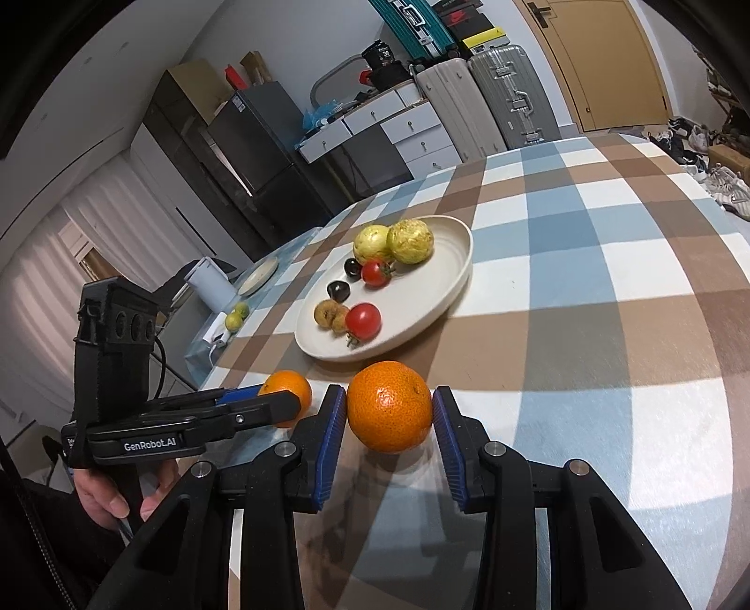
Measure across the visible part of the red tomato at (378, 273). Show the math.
Actual size ≈ 3.1 cm
Endpoints: (361, 273), (390, 273)
Size in the image = 390 - 361 = 29 px
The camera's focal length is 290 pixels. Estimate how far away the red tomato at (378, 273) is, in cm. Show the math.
Distance = focal length × actual size / size in the image = 290 × 3.1 / 29 = 31.0 cm
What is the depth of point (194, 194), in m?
2.370
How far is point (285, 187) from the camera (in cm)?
204.3
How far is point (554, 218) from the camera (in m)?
0.239
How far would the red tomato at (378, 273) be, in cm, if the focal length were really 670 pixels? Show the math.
Distance = focal length × actual size / size in the image = 670 × 3.1 / 29 = 71.6 cm
